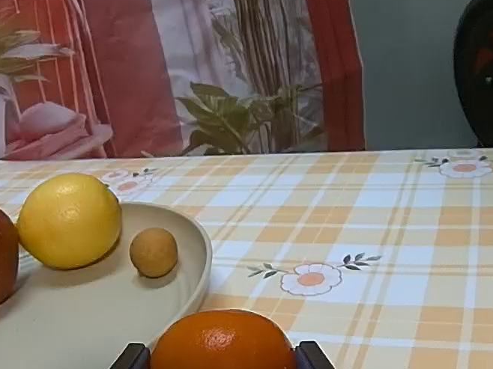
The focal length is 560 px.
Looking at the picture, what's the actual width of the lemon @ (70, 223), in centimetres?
5.8 cm wide.
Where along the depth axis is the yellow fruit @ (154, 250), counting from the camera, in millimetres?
Around 295 mm.
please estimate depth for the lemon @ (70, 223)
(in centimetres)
30.6 cm, roughly.
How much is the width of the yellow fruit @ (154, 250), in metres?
I'd estimate 0.026 m.
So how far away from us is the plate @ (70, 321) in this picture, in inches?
Looks like 11.0 in.
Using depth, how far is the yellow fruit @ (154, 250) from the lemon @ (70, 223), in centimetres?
Somewhere around 5.2 cm.
